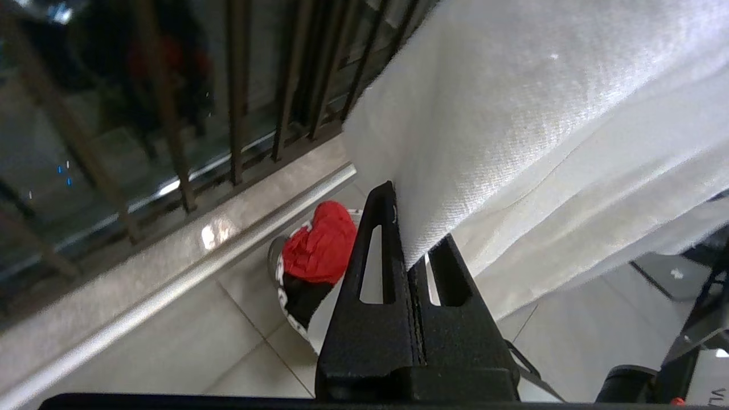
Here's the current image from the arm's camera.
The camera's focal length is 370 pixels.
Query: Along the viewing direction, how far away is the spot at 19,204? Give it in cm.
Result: 55.4 cm
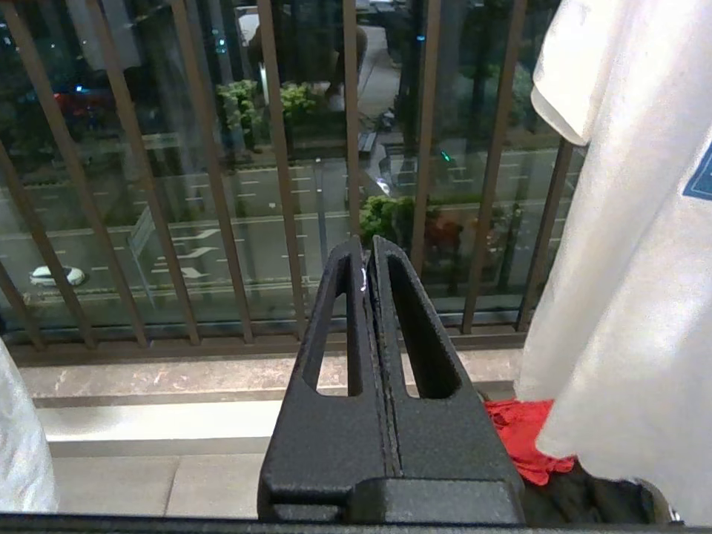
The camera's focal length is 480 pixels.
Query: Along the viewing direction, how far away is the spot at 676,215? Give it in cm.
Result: 40.6 cm
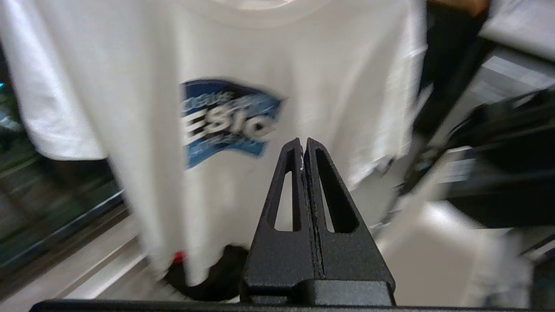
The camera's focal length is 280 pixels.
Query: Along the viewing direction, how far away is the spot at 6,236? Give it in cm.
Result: 78.0 cm
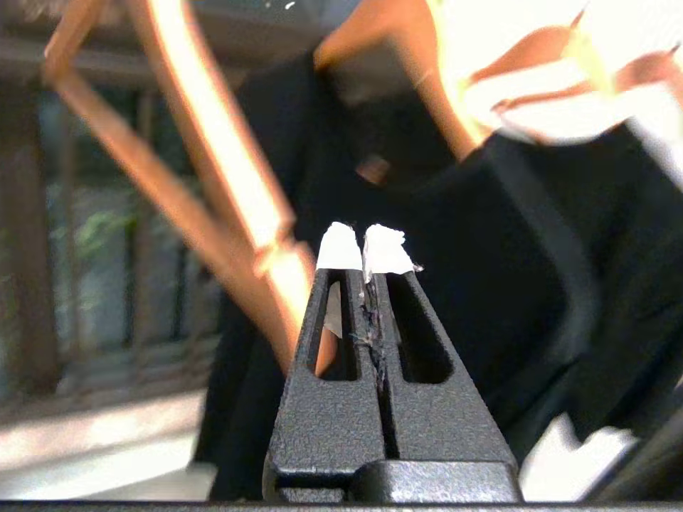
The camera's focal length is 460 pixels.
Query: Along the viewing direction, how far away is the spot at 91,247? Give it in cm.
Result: 86.7 cm
